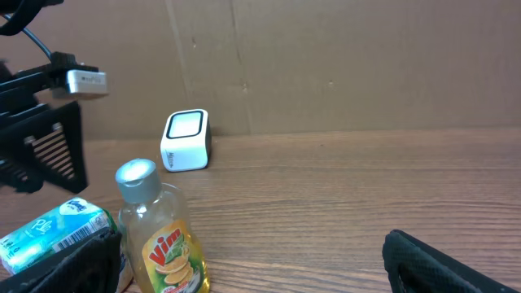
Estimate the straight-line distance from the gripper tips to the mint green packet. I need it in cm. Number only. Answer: 22.4
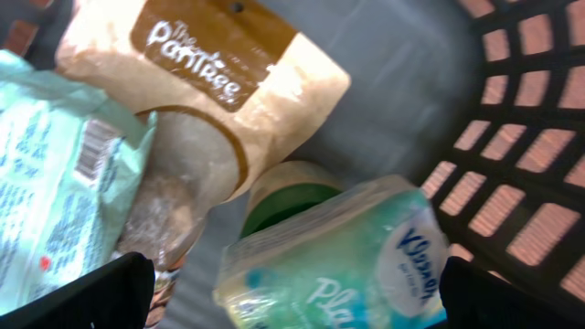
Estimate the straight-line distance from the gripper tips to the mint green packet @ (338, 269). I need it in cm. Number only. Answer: 1.5
